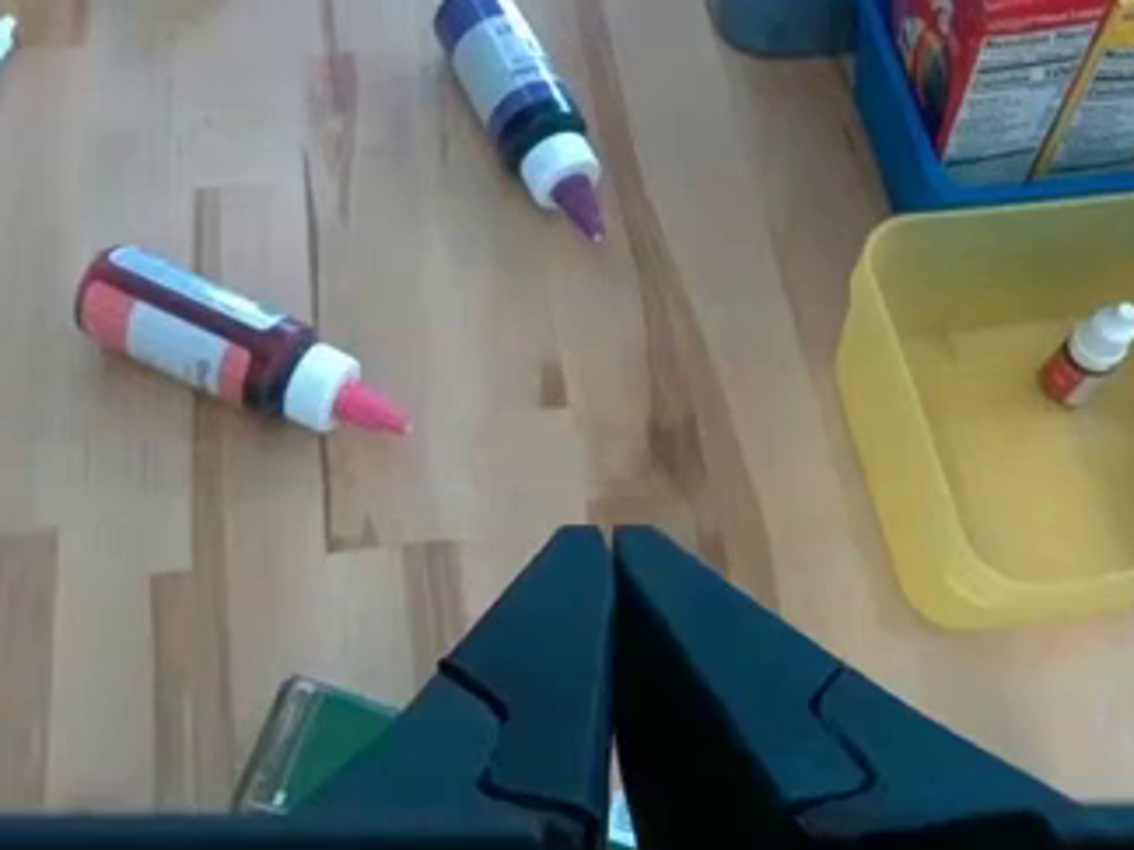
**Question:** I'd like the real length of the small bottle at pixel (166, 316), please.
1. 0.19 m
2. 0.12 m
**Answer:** 2. 0.12 m

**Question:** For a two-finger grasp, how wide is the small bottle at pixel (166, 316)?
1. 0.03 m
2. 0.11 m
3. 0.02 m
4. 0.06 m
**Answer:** 1. 0.03 m

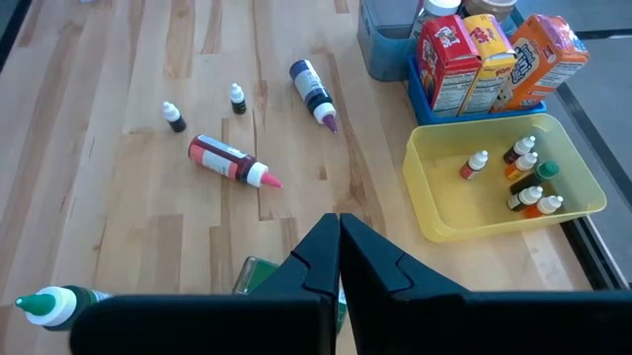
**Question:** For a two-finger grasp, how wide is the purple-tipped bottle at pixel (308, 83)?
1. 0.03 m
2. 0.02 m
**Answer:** 1. 0.03 m

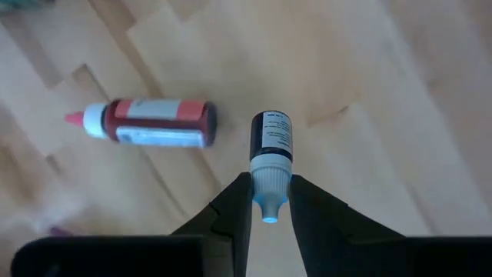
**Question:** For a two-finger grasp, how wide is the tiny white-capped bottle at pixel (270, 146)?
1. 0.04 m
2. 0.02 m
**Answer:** 2. 0.02 m

